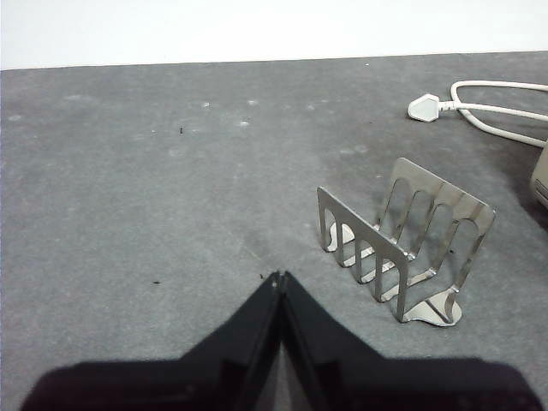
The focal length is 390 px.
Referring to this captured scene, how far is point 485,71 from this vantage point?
658 millimetres

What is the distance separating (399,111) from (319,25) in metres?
0.268

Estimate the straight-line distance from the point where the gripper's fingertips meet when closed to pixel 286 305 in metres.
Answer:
0.026

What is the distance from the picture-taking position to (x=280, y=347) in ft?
0.392

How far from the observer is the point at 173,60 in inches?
26.79

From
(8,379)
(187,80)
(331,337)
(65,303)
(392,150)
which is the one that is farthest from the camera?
(187,80)

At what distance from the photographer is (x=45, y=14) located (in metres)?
0.611

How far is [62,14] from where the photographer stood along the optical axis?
0.614 m

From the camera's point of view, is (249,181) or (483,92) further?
(483,92)

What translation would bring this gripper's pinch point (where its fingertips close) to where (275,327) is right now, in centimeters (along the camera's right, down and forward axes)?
(-0.1, 0.7, -2.5)

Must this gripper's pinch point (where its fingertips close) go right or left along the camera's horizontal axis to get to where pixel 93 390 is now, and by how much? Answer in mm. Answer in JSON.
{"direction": "left", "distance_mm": 25}

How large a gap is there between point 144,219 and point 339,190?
17.6 cm

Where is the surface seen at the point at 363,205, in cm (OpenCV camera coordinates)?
(7.4, -0.1, 34.9)

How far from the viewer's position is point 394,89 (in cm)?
58.4

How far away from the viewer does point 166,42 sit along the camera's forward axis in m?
0.662

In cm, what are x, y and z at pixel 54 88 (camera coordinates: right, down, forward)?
(-33.1, -17.2, 57.2)

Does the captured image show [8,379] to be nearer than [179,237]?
Yes

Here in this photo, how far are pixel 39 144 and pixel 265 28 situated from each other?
41.5 cm

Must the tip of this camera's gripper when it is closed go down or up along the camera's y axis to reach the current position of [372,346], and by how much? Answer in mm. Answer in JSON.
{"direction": "down", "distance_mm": 57}

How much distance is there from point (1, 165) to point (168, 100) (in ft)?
0.720

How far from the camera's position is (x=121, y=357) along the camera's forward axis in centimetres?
22.4

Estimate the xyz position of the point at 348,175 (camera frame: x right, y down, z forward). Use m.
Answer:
(0.068, -0.030, 0.388)

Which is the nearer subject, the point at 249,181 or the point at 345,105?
the point at 249,181

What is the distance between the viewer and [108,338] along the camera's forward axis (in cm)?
23.4

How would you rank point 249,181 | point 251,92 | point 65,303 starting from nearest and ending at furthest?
point 65,303, point 249,181, point 251,92

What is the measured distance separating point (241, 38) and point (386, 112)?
311 mm

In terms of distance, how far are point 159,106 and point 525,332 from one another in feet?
1.542
